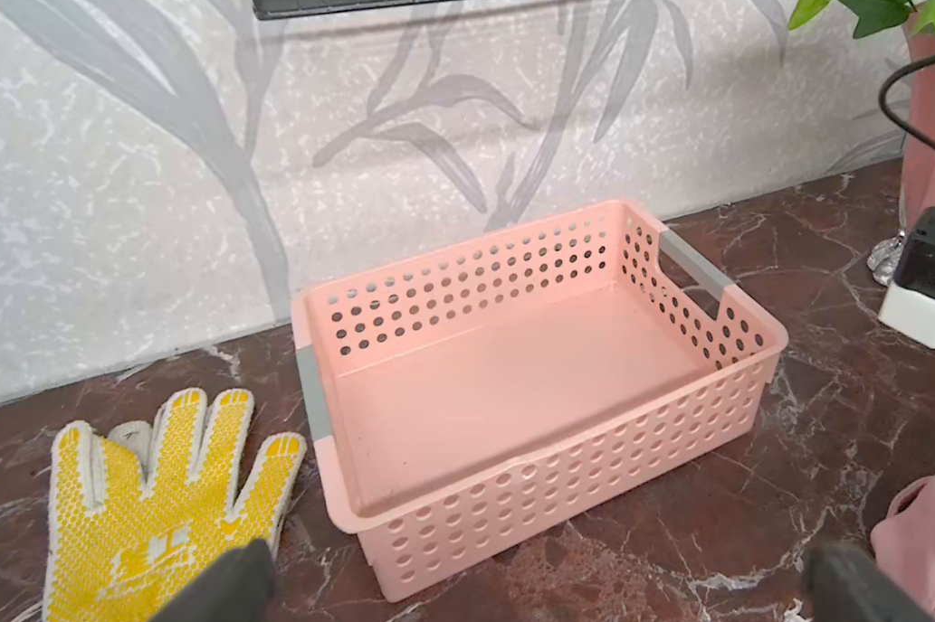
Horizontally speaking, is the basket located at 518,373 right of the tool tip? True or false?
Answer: False.
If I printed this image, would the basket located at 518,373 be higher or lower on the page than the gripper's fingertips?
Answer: The basket located at 518,373 is higher in the image.
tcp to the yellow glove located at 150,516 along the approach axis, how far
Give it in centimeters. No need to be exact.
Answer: Around 21 cm forward.
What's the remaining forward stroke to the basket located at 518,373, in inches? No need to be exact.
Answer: About 13 in, forward only.
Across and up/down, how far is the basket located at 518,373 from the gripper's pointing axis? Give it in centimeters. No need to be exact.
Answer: It's 1 cm left and 23 cm down in the gripper's frame.
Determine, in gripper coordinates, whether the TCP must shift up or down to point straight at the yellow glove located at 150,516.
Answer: You'd move down.
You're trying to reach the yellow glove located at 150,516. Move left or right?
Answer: left
